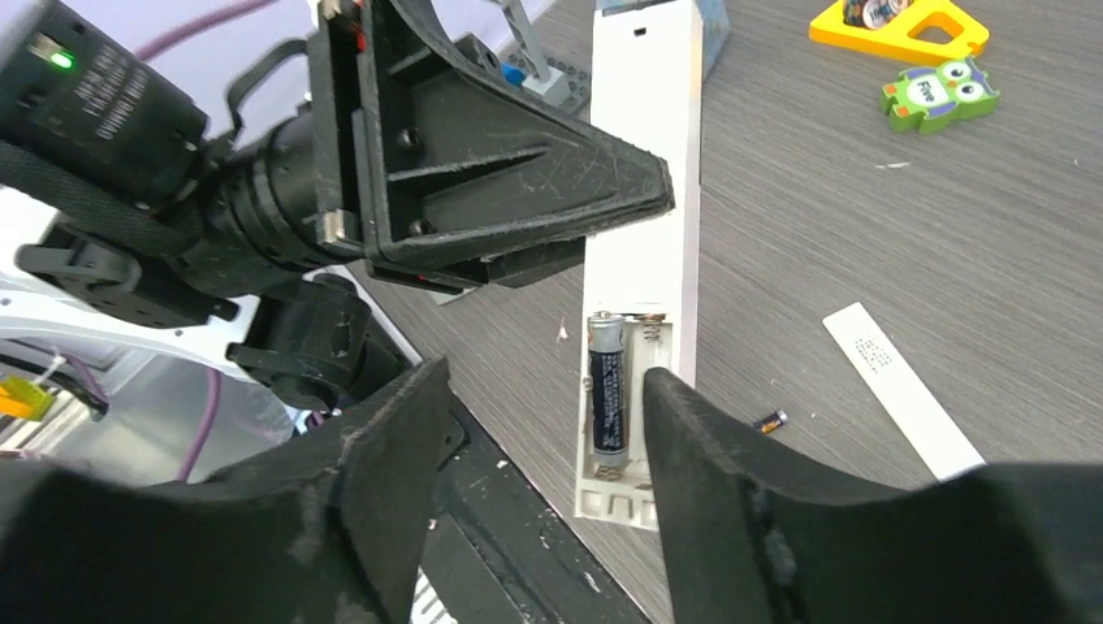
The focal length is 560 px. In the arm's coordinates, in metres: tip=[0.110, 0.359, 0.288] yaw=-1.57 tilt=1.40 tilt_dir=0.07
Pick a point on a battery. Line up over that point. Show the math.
Battery: at (602, 324)
Where the gripper would land: (688, 525)
Offset right in the picture ≈ 0.015 m, ignoring height (the point only appears left of the landing spot because of the viewpoint)
Offset up in the picture ≈ 0.015 m
Picture right, in the arm's axes = (cos(yaw), sin(yaw)) = (cos(-1.57), sin(-1.57)) = (0.001, -1.000)
Picture up, in the arm's axes = (-sin(yaw), cos(yaw)) = (1.000, 0.001)
Move = offset right × picture right + offset up × picture up = 0.015 × (0.001, -1.000) + 0.015 × (1.000, 0.001) = (0.015, -0.015) m
Goal = tip + move = (0.110, 0.359) + (0.015, -0.015) = (0.125, 0.344) m
Distance to move = √(0.015² + (-0.015)²) = 0.021 m
Lined up before the move (within 0.02 m)? 0.021 ≥ 0.02, so no
